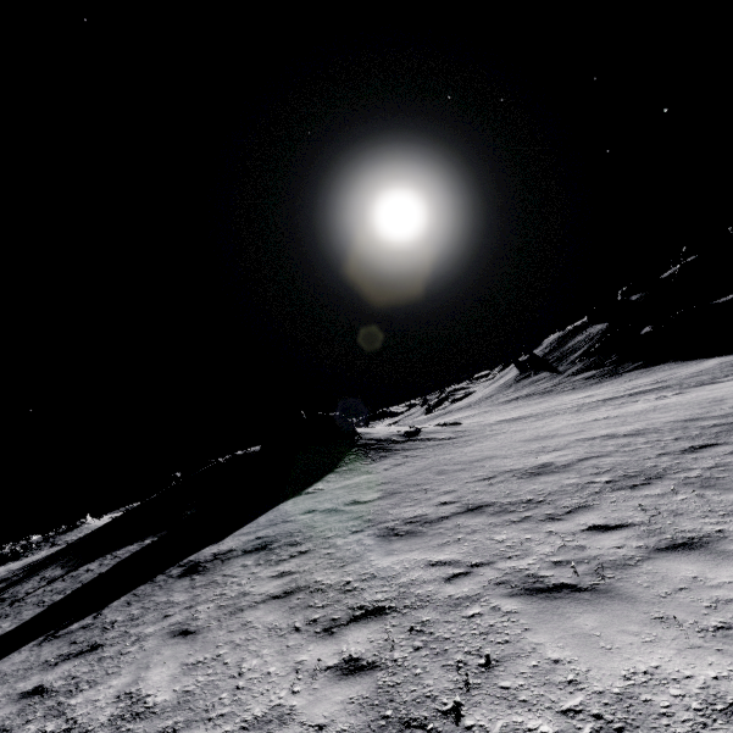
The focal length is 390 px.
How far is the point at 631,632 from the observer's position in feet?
11.3

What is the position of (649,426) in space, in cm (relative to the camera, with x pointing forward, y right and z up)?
(1242, 894, -195)

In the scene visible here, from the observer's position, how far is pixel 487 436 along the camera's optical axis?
20.0 m

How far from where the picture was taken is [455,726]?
2972 millimetres

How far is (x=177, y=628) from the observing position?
261 inches

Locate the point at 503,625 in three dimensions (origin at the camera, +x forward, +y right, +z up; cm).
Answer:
(403, 142, -271)

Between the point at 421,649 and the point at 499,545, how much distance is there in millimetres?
2621

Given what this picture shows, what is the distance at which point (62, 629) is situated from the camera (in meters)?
8.99

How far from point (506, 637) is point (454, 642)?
0.53 meters

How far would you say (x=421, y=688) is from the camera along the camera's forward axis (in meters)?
3.48

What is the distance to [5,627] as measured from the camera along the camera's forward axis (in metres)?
11.2

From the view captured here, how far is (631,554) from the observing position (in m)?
4.82

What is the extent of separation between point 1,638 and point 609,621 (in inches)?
565

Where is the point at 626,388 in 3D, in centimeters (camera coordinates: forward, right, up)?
(3038, 2007, -185)

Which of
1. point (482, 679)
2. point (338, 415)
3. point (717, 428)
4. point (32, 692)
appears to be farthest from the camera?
point (338, 415)

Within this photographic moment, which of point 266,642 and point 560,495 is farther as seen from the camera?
point 560,495

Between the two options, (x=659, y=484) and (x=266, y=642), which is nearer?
(x=266, y=642)

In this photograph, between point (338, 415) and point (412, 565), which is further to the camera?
point (338, 415)

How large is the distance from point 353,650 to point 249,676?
1284 mm

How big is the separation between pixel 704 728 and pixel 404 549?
199 inches

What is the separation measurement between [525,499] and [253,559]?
663 centimetres

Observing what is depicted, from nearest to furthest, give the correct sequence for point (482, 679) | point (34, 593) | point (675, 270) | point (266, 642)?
point (482, 679) → point (266, 642) → point (34, 593) → point (675, 270)

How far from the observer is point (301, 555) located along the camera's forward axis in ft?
28.4
